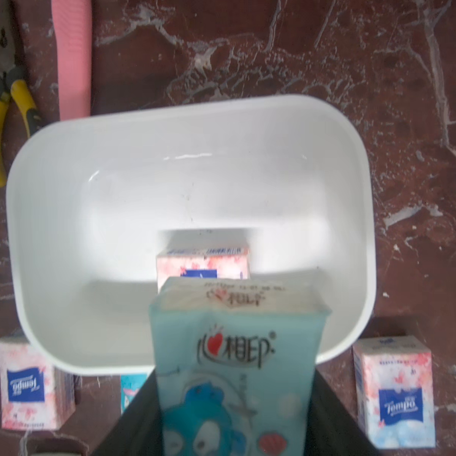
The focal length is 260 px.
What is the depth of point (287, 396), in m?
0.07
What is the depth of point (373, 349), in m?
0.21
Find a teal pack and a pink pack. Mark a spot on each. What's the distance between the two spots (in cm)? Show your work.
Teal pack: at (236, 333), depth ≈ 7.2 cm
Pink pack: at (38, 388), depth ≈ 22.1 cm
Offset in the image plane ≈ 19.8 cm
Depth offset = 22.1 - 7.2 = 14.9 cm
Straight-line distance = √(offset in the image plane² + depth offset²) = √(19.8² + 14.9²) = 24.8 cm
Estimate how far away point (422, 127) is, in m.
0.22
